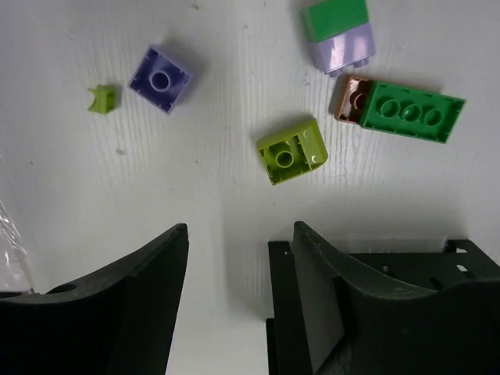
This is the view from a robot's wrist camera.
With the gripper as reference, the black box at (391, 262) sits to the right.
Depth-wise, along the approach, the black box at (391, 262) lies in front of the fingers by 3.6 centimeters.
